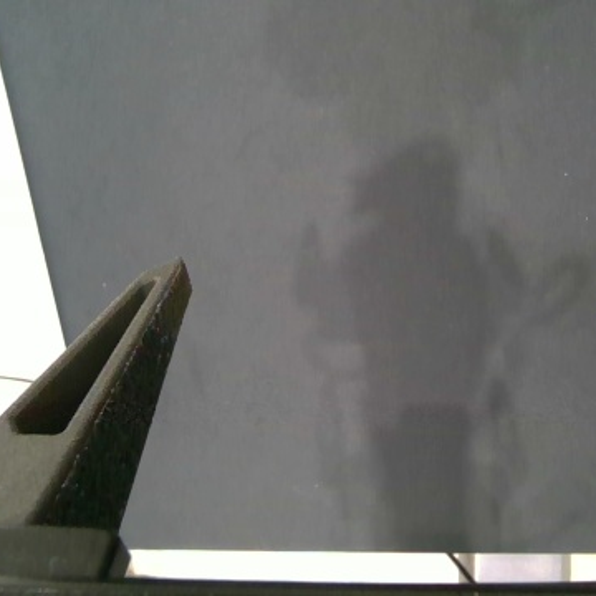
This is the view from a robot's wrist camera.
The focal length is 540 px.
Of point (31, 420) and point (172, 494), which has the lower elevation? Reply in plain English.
It's point (172, 494).
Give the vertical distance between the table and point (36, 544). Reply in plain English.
Its height is 27.0cm.
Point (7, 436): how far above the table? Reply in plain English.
Its height is 25.4cm.
